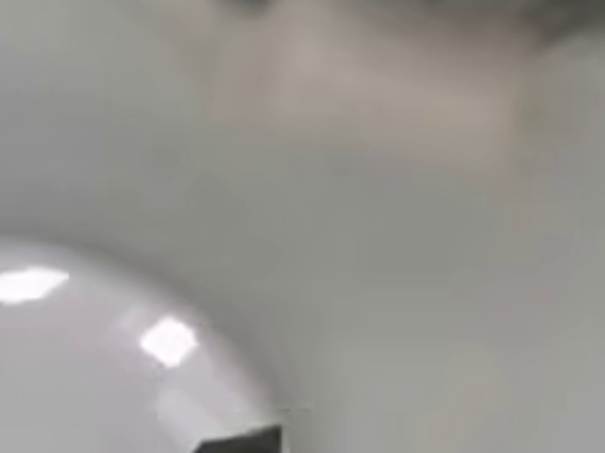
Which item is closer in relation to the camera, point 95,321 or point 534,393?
point 95,321

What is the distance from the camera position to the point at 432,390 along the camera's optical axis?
0.51 meters

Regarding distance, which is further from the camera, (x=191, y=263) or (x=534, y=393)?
(x=534, y=393)

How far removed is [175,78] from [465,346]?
21.4 centimetres

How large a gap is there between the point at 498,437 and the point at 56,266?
0.26m

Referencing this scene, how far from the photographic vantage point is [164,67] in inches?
17.83

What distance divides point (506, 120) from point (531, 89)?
0.077 ft

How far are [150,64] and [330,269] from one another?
0.448ft

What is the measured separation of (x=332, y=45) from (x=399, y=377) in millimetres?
182

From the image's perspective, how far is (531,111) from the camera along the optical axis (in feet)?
1.67

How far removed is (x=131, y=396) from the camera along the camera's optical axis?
0.46 m

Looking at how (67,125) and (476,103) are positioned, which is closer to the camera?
(67,125)

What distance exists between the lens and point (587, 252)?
0.53 meters

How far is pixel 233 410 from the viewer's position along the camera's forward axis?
1.529 ft

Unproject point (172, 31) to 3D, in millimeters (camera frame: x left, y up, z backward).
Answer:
(61, 94, -452)

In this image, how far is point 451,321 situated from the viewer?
0.51m

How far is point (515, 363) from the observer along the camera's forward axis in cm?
51.8

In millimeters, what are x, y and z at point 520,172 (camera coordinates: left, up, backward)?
(-125, 31, -509)

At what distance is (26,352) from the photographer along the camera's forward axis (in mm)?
441

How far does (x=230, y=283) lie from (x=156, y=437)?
0.08 metres

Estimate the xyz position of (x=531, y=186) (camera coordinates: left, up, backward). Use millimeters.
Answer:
(-132, 23, -512)
